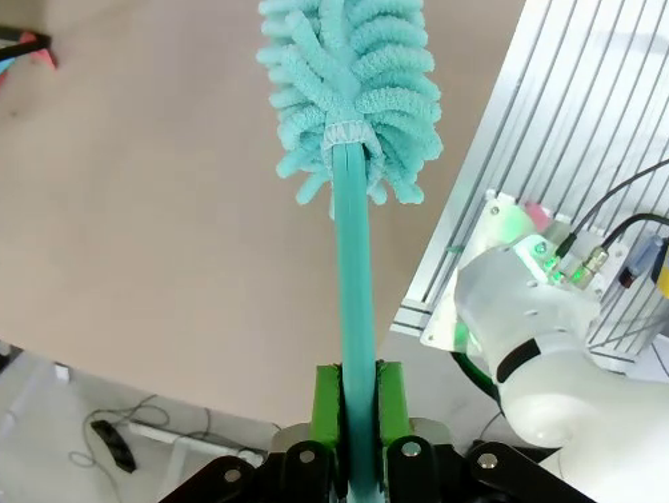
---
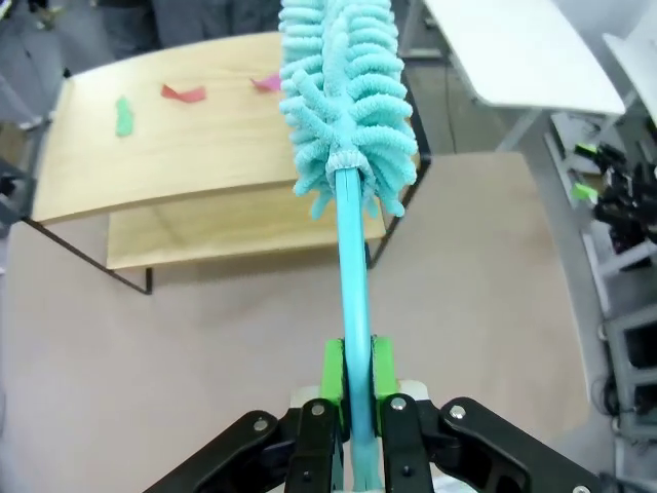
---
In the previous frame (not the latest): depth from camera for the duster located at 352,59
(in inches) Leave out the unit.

5.5

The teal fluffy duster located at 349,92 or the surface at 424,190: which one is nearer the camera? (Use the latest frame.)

teal fluffy duster located at 349,92

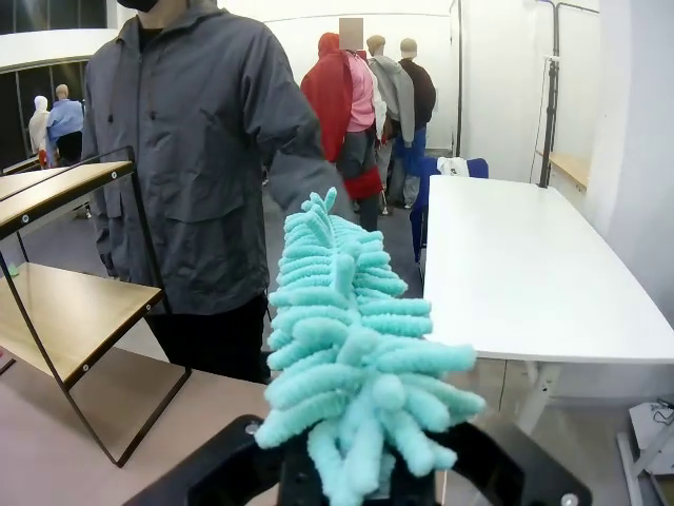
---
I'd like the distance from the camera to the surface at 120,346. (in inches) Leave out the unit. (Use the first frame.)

20.9

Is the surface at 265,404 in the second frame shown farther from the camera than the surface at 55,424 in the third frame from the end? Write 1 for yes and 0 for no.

0

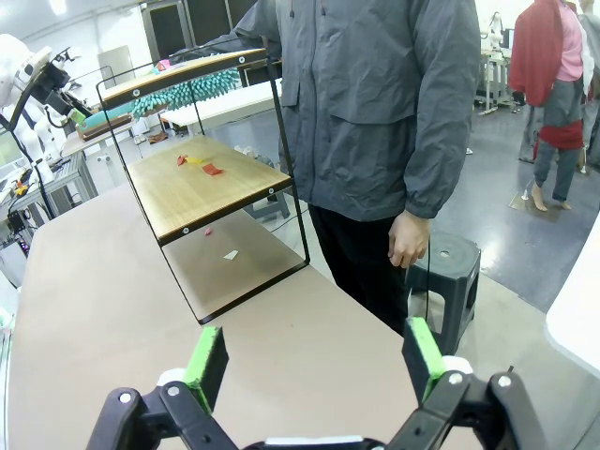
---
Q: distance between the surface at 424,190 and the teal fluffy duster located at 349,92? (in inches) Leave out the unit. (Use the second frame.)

24.0

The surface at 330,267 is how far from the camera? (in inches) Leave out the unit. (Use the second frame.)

25.7

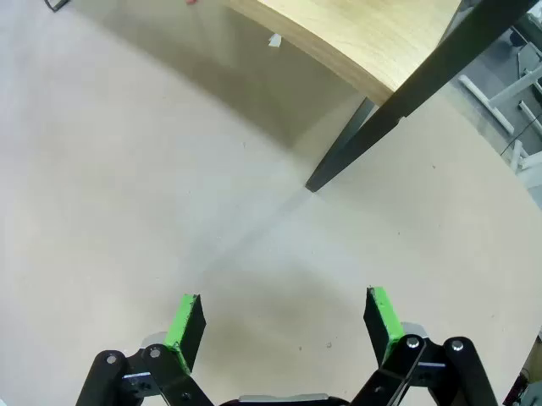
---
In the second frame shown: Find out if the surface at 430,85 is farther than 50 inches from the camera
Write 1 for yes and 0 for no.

1

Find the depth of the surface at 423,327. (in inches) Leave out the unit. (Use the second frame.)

24.8

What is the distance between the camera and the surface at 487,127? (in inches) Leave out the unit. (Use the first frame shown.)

21.3

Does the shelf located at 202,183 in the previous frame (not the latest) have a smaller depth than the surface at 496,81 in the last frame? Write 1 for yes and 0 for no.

1

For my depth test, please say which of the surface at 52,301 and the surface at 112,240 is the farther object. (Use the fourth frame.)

surface at 112,240

